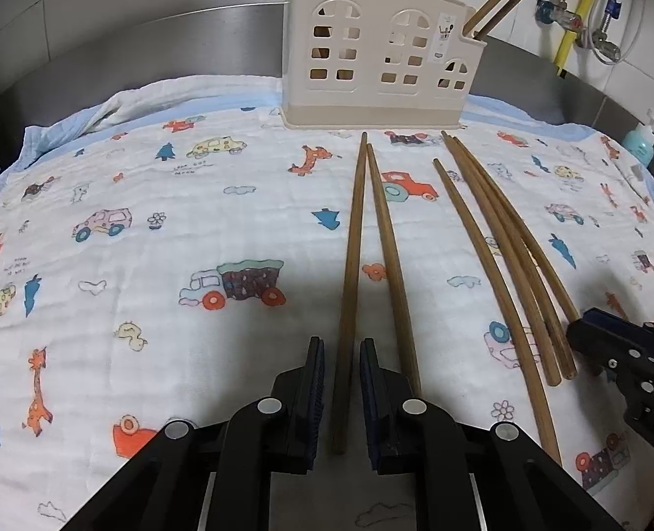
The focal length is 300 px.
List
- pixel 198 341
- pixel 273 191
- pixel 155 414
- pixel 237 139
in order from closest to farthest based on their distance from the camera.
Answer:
pixel 155 414 → pixel 198 341 → pixel 273 191 → pixel 237 139

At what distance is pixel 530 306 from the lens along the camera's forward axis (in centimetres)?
14.4

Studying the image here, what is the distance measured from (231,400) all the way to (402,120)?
0.272m

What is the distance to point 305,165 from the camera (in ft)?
0.699

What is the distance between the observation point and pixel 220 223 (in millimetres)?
171

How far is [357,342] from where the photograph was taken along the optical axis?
0.430ft

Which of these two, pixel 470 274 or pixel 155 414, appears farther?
pixel 470 274

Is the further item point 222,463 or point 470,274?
point 470,274

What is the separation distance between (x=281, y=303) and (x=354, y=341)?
3.8cm

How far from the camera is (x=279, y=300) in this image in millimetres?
142

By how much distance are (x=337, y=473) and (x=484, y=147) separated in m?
0.308

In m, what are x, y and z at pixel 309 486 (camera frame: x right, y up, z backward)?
(-0.008, -0.082, -0.091)

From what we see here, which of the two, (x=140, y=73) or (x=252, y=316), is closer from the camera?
(x=252, y=316)

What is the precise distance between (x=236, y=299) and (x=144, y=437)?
79mm

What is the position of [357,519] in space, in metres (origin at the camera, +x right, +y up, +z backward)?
(0.010, -0.094, -0.083)

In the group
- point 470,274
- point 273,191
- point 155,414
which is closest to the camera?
point 155,414

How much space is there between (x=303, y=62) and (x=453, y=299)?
0.208 m

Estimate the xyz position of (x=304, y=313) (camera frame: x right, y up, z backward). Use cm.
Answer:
(-1.1, -2.2, -13.8)

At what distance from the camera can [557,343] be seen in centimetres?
13.0

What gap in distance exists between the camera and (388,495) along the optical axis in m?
0.090

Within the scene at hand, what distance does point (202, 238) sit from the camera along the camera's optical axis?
0.163 meters

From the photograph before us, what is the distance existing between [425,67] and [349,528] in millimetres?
319

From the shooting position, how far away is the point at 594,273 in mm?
169
